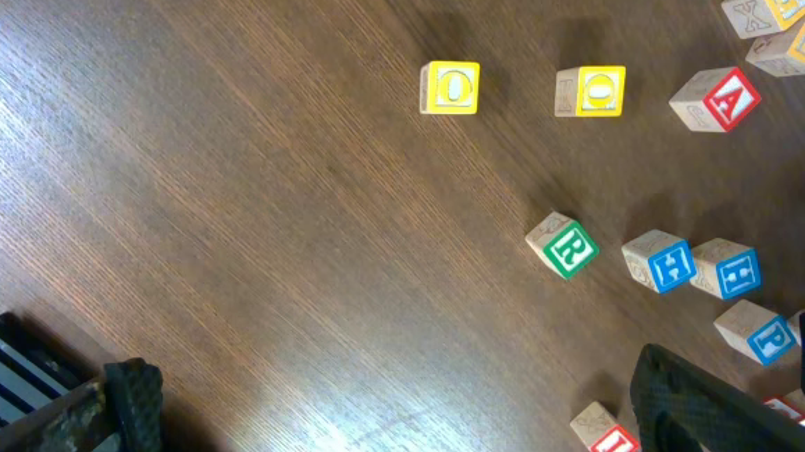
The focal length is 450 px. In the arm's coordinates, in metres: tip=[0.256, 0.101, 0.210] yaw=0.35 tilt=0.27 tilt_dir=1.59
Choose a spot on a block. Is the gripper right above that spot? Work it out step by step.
Block: at (718, 98)
Going straight down, the gripper lands at: (352, 206)
Offset right in the picture: about 0.233 m
Offset up in the picture: about 0.075 m
Picture right, in the arm's axes = (cos(yaw), sin(yaw)) = (cos(0.35), sin(0.35)) = (0.939, 0.343)
Picture up, in the arm's axes = (-sin(yaw), cos(yaw)) = (-0.343, 0.939)
Move = offset right * picture right + offset up * picture up = 0.233 * (0.939, 0.343) + 0.075 * (-0.343, 0.939) = (0.193, 0.150) m
Target = tip + move = (0.256, 0.101) + (0.193, 0.150) = (0.449, 0.251) m
Distance to move = sqrt(0.193^2 + 0.150^2) = 0.244 m
Lined up (within 0.02 m)? 0.244 >= 0.02, so no
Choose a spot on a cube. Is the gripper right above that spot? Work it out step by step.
Cube: at (587, 84)
Going straight down, the gripper lands at: (352, 206)
Offset right in the picture: about 0.144 m
Offset up in the picture: about 0.082 m
Picture right, in the arm's axes = (cos(yaw), sin(yaw)) = (cos(0.35), sin(0.35)) = (0.939, 0.343)
Picture up, in the arm's axes = (-sin(yaw), cos(yaw)) = (-0.343, 0.939)
Move = offset right * picture right + offset up * picture up = 0.144 * (0.939, 0.343) + 0.082 * (-0.343, 0.939) = (0.107, 0.126) m
Target = tip + move = (0.256, 0.101) + (0.107, 0.126) = (0.363, 0.227) m
Distance to move = sqrt(0.107^2 + 0.126^2) = 0.165 m
Lined up (within 0.02 m)? 0.165 >= 0.02, so no
